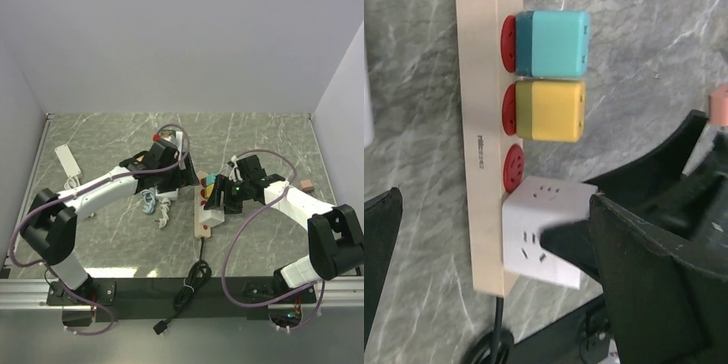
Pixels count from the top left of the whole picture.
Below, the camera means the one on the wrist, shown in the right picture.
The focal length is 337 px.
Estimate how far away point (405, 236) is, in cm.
26.6
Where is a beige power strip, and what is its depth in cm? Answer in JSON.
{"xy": [483, 124], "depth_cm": 22.7}
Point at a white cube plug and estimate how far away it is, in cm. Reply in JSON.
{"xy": [521, 225], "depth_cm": 23.5}
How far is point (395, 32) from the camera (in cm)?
21.9
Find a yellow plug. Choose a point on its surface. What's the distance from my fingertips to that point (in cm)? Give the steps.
Where the fingertips would meet: pixel (494, 200), depth: about 14.9 cm
Yellow plug: pixel (551, 110), depth: about 22.6 cm
Forward = object depth - fingertip depth = 22.6 - 14.9 = 7.7 cm
Right of the fingertips: about 3.6 cm
Down from the fingertips: about -5.2 cm
Straight-line distance = sqrt(forward^2 + right^2 + down^2) = sqrt(7.7^2 + 3.6^2 + (-5.2)^2) = 10.0 cm
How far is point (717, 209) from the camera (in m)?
0.157
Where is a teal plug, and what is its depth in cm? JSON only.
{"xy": [553, 43], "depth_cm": 20.3}
